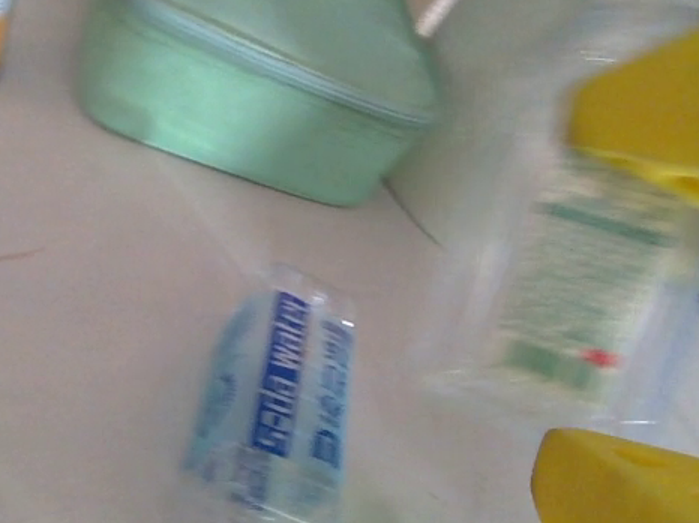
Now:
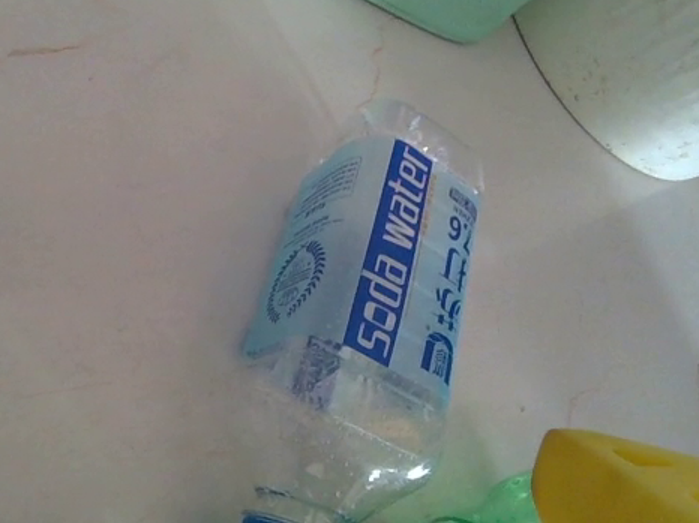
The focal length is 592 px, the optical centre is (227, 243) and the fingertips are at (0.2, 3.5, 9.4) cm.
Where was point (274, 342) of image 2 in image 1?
[204, 453]
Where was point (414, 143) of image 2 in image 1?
[294, 292]
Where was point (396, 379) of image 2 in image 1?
[294, 467]
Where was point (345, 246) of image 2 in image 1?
[247, 373]
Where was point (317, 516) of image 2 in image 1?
out of view
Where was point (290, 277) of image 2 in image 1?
[213, 403]
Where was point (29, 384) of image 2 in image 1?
[16, 511]
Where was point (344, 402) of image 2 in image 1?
[255, 489]
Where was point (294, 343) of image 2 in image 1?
[217, 451]
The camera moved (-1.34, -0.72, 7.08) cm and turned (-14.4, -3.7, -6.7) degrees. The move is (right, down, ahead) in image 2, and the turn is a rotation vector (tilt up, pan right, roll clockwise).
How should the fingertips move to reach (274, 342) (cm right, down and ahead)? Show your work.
In image 1: (204, 453)
Lens distortion: small
With the camera's turn undone = (204, 453) rotated by (14.4, 3.7, 6.7) degrees = (228, 295)
Parallax in y = 295 - 342 = -47 px
Pixels from centre = 295 - 243 = 52 px
Depth = (focal length * move down - pixels from centre * move ahead) / parallax = (592 * (-0.72) - 52 * 7.08) / (-47) = (-426.24 - 368.16) / (-47) = -794.4 / (-47) = 16.9 cm
Right of the camera = (x - centre x) * depth / focal length = (274 - 227) * 16.9 / 592 = 1.3 cm
Down from the camera = (y - centre y) * depth / focal length = (342 - 243) * 16.9 / 592 = 2.8 cm
From the fingertips = (right, down, depth) - fingertips = (1.3, 2.8, 16.9) - (0.2, 3.5, 9.4) = (1.1, -0.7, 7.5) cm
Would the fingertips close on that exact spot? no
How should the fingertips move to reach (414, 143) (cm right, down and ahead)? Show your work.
In image 1: (294, 292)
Lens distortion: small
With the camera's turn undone = (294, 292) rotated by (14.4, 3.7, 6.7) degrees = (336, 152)
Parallax in x = 336 - 414 = -78 px
Pixels from centre = 336 - 227 = 109 px
Depth = (focal length * move right - pixels from centre * move ahead) / parallax = (592 * (-1.34) - 109 * 7.08) / (-78) = (-793.28 - 771.72) / (-78) = -1565 / (-78) = 20.1 cm
Right of the camera = (x - centre x) * depth / focal length = (414 - 227) * 20.1 / 592 = 6.3 cm
Down from the camera = (y - centre y) * depth / focal length = (143 - 243) * 20.1 / 592 = -3.4 cm
From the fingertips = (right, down, depth) - fingertips = (6.3, -3.4, 20.1) - (0.2, 3.5, 9.4) = (6.1, -6.9, 10.7) cm
Would the fingertips close on that exact spot? no
